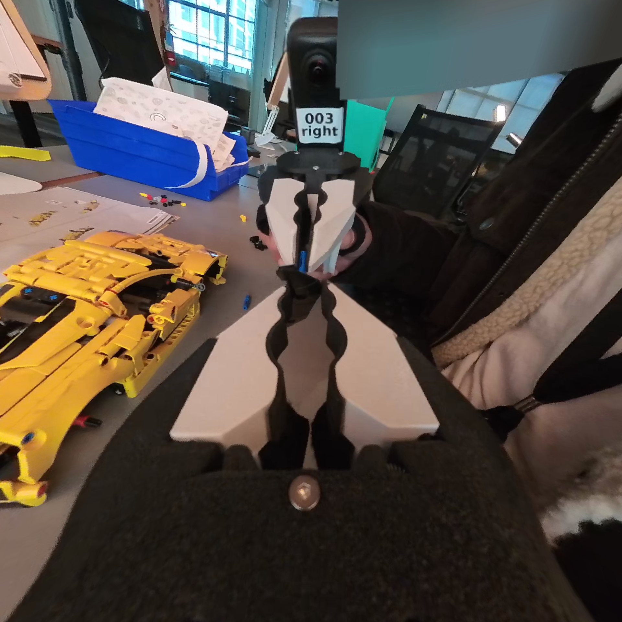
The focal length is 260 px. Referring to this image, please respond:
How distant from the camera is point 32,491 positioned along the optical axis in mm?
125

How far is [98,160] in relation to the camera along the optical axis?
49.8 centimetres

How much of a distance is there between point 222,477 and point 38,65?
0.594 meters

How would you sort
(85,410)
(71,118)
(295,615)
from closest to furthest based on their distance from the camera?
(295,615), (85,410), (71,118)

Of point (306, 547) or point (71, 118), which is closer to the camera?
point (306, 547)

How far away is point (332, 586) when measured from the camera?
3.9cm

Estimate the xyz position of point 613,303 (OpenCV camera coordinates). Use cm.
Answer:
(19.2, -0.5, 16.6)

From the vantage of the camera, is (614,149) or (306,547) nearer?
(306,547)

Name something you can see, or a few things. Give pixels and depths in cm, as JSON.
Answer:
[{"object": "yellow lego car", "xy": [84, 319], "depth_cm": 16.7}, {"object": "blue bin", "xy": [134, 155], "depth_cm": 48.3}, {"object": "loose blue pin", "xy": [246, 300], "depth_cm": 30.5}, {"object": "instruction booklet", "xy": [84, 212], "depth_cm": 38.3}]

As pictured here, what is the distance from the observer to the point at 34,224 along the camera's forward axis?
0.323m

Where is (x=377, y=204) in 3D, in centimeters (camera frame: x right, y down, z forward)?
(8.1, -12.9, 31.6)

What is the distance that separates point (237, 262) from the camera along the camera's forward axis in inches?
14.71

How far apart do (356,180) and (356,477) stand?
8.17 inches

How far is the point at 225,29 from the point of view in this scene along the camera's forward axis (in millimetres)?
4961

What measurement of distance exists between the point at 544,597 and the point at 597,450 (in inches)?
7.25

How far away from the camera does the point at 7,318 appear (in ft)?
0.505

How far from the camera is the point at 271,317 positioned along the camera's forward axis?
105 millimetres

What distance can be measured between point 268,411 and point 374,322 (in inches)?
2.14
